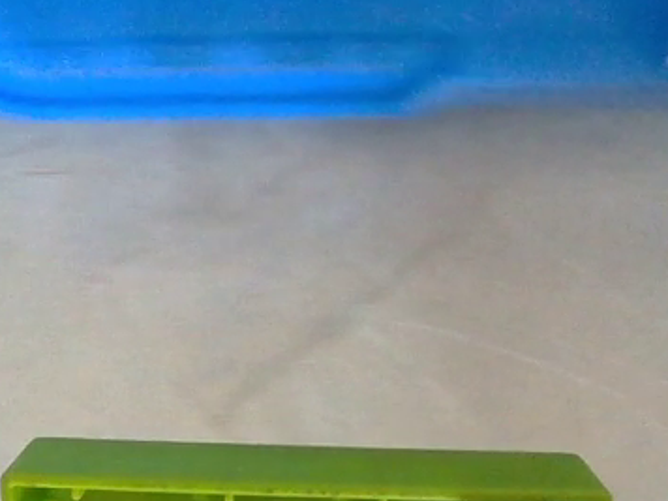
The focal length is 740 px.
- 3D distance between the blue tray located at (x=265, y=27) and the spot at (x=396, y=353) (cm): 8
- farther item, the lime green lego located at (x=303, y=486) vs the blue tray located at (x=265, y=27): blue tray
- closer: the spot at (x=276, y=289) or the spot at (x=96, y=57): spot at (x=96, y=57)
- the spot at (x=445, y=30) z distance from camera (cm): 10
- estimated depth of the spot at (x=396, y=353) (cm): 16
- the spot at (x=458, y=445) depth (cm): 16
- the spot at (x=642, y=62) depth value (cm): 10
- lens-to-spot at (x=66, y=417) distance (cm): 16
